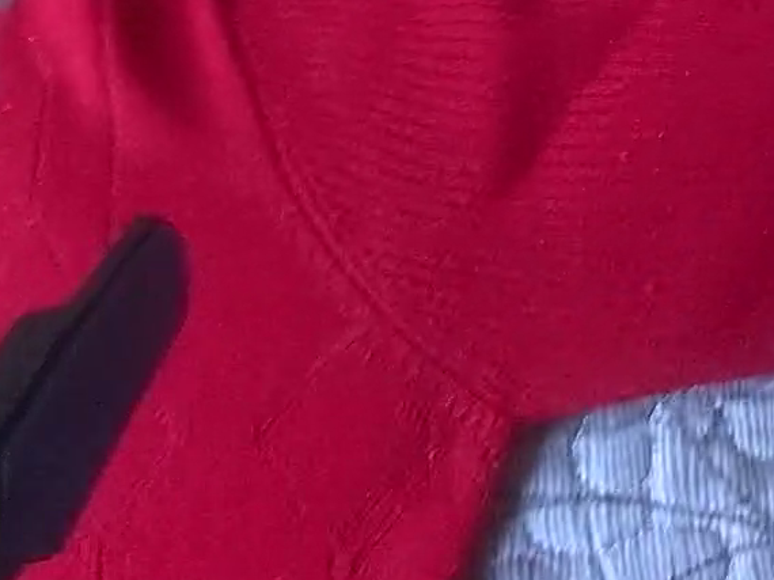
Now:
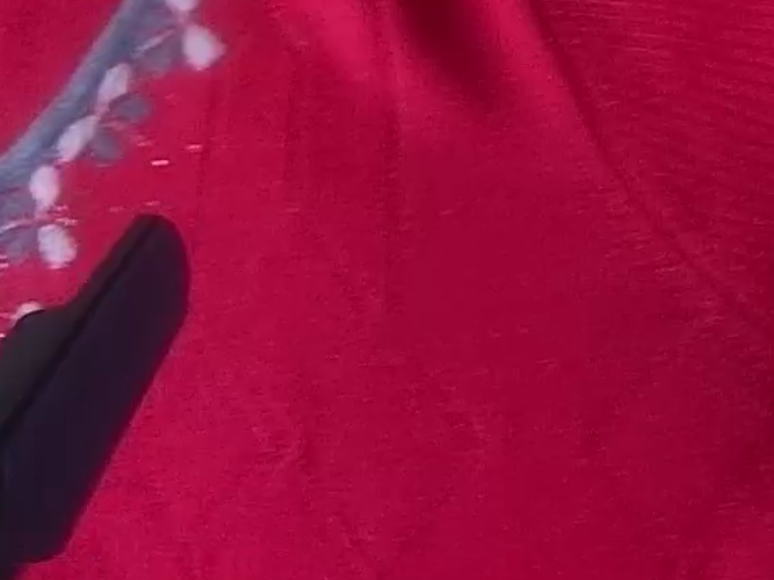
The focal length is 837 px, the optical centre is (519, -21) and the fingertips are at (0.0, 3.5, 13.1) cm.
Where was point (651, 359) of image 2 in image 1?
[309, 363]
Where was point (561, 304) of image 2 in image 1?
[236, 309]
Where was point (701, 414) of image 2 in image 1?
[352, 419]
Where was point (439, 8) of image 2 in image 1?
[156, 38]
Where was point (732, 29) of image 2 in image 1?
[400, 51]
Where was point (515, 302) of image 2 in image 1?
[199, 306]
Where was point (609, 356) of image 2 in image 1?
[274, 359]
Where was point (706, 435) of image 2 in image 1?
[357, 439]
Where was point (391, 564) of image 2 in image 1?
[105, 558]
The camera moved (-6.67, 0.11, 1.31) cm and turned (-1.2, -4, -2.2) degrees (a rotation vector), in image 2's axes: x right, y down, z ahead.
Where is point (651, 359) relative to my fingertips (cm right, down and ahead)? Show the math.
In image 1: (309, 363)
Lens distortion: too large to triangulate
Depth by eye: about 16.3 cm
Right of the camera: about 2.8 cm
Down from the camera: about 8.1 cm
Offset = (right, down, depth) - fingertips = (2.8, 8.1, 16.3) - (0.0, 3.5, 13.1) = (2.8, 4.6, 3.2) cm
Is that point where the fingertips would close? no
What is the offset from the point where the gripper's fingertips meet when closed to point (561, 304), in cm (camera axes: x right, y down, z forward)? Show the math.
In image 1: (236, 309)
Lens distortion: too large to triangulate
Depth by eye: about 17.2 cm
Right of the camera: about 0.9 cm
Down from the camera: about 7.1 cm
Offset = (right, down, depth) - fingertips = (0.9, 7.1, 17.2) - (0.0, 3.5, 13.1) = (0.9, 3.6, 4.1) cm
Is that point where the fingertips would close? no
